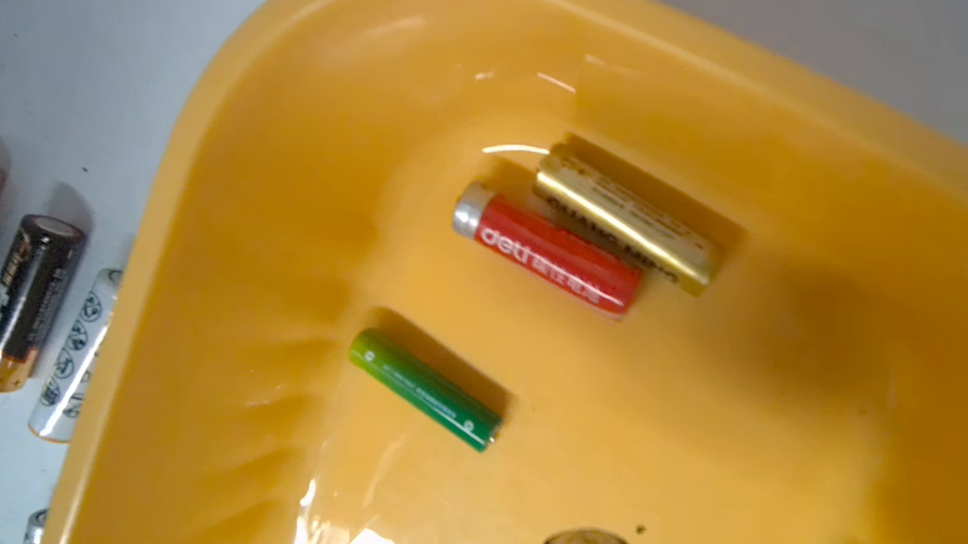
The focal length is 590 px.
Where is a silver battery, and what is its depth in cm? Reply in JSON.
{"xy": [61, 400], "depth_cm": 17.1}
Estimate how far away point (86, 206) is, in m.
0.170
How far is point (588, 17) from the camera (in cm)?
9.2
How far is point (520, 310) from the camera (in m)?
0.155
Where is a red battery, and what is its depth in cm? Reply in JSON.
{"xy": [490, 219], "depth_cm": 14.2}
